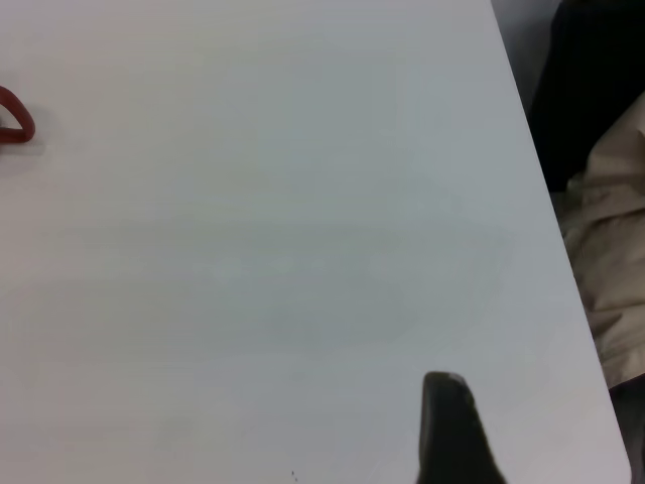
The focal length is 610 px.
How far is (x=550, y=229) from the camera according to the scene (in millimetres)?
534

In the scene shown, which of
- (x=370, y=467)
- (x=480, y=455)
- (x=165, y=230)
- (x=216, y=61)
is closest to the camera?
(x=480, y=455)

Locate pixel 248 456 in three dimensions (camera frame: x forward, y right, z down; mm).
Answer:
(418, -46, 142)

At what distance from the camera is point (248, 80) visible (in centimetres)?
59.2

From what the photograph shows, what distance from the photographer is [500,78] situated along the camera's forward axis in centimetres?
62.3

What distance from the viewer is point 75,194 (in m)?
0.511

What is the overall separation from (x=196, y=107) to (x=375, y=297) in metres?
0.247

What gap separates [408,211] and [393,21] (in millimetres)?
239

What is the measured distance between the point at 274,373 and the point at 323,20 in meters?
0.384

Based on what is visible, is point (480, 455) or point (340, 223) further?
point (340, 223)

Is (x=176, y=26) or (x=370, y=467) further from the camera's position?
(x=176, y=26)

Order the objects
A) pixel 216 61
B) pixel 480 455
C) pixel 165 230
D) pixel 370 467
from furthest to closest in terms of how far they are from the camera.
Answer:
1. pixel 216 61
2. pixel 165 230
3. pixel 370 467
4. pixel 480 455

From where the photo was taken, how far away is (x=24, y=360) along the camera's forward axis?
437mm

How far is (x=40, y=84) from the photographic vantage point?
22.30 inches

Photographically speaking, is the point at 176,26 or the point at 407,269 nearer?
the point at 407,269

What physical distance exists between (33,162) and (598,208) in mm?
732

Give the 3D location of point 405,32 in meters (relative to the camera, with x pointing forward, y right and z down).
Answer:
(0.645, 0.093, -0.224)

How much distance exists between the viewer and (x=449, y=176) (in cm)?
55.3

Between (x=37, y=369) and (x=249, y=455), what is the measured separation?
0.161 meters

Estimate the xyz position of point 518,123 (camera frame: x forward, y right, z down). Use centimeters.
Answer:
(59.3, 19.4, -11.9)

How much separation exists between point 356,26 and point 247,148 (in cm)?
19.8

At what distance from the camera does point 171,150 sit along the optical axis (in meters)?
0.542

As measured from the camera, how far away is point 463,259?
51.1cm
